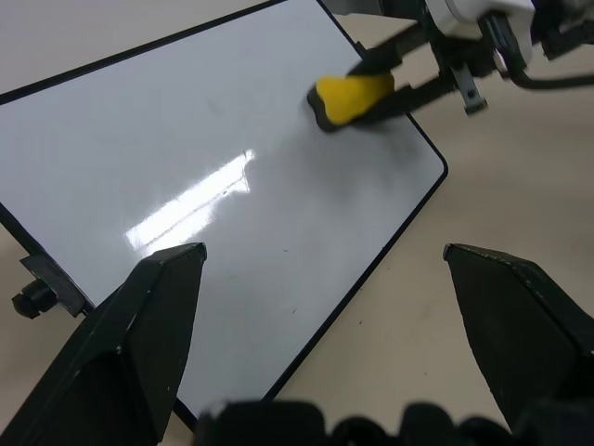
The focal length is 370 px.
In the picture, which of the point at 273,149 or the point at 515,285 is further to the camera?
the point at 273,149

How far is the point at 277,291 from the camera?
7.85 inches

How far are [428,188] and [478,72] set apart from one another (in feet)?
0.301

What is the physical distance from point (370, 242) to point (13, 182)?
0.625ft

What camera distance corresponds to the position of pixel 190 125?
197mm

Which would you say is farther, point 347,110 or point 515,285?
point 347,110

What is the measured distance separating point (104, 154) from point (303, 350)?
140 mm

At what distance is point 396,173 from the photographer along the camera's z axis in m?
0.266

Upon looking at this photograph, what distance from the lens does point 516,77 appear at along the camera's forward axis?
0.183m

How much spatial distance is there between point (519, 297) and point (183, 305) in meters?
0.072

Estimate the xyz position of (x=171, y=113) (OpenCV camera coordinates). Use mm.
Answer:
(-66, -59, 193)

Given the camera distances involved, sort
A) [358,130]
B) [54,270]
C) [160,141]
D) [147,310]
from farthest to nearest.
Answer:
[358,130], [160,141], [54,270], [147,310]

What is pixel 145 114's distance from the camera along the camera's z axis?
0.186 m

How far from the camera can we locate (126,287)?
70mm

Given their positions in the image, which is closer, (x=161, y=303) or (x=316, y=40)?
(x=161, y=303)

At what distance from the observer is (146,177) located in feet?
0.583

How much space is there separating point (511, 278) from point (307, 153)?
0.557 ft

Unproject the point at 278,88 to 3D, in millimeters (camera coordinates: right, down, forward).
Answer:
(-11, -87, 233)

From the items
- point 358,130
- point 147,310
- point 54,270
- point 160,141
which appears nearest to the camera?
point 147,310

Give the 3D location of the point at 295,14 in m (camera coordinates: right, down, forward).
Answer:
(0.000, -0.151, 0.259)

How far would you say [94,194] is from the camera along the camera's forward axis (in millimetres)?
161

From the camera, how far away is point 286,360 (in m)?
0.191

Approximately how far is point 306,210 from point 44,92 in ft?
0.469
